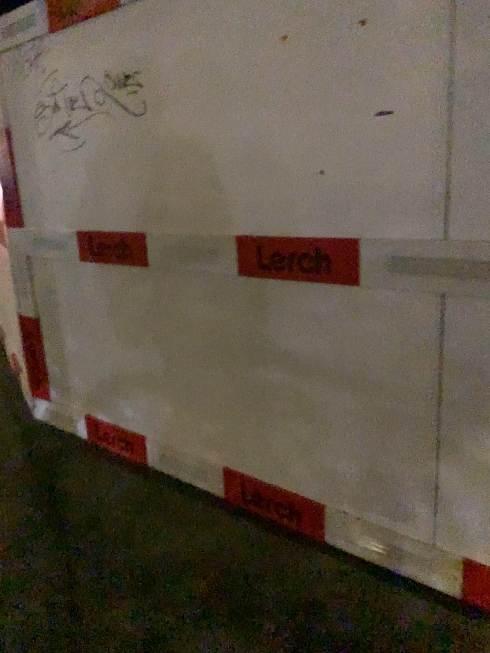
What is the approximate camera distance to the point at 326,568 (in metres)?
1.90

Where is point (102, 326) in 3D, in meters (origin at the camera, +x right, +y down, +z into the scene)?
(-0.70, 0.04, 2.69)

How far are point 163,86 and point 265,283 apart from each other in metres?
0.84

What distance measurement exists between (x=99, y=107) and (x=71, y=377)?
4.74 ft

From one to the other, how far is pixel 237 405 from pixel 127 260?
82 centimetres

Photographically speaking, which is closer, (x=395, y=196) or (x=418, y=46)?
(x=418, y=46)

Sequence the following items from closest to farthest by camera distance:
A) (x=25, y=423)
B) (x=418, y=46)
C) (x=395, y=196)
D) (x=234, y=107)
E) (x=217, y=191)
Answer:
1. (x=418, y=46)
2. (x=395, y=196)
3. (x=234, y=107)
4. (x=217, y=191)
5. (x=25, y=423)

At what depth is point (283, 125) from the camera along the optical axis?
1.77m

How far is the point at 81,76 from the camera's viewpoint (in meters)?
2.37

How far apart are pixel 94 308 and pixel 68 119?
88 centimetres

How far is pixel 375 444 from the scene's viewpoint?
72.2 inches

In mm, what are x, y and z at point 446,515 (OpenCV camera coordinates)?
(636, 615, 1716)

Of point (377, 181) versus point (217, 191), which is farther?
point (217, 191)

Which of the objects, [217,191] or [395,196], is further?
[217,191]

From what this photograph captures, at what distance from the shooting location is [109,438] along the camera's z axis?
2.82 m

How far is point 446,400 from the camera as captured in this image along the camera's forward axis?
164 cm

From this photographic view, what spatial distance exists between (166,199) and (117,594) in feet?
4.79

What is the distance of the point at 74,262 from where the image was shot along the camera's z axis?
2.70 meters

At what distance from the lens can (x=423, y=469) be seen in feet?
5.69

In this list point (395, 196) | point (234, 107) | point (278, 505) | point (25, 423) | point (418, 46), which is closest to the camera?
point (418, 46)

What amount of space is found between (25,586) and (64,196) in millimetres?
1708

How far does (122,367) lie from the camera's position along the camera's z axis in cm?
266

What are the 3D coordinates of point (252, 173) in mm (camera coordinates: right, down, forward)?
(30, -506, 1896)
